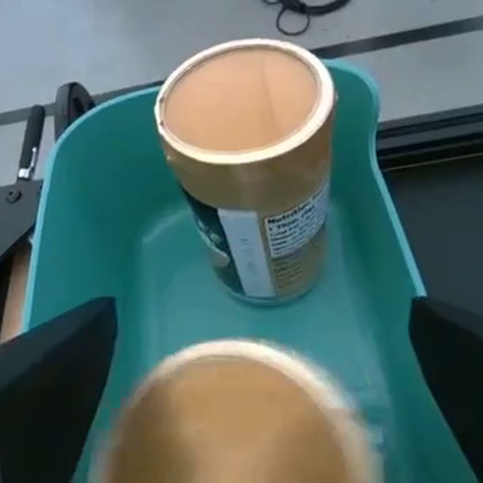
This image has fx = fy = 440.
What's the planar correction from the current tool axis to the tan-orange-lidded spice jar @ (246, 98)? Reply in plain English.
The sideways and vertical offset from the gripper's axis to the tan-orange-lidded spice jar @ (246, 98) is 0.1 in to the left and 2.1 in up.

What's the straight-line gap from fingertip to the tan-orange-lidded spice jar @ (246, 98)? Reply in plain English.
The tan-orange-lidded spice jar @ (246, 98) lies roughly 3.0 in from the fingertips.

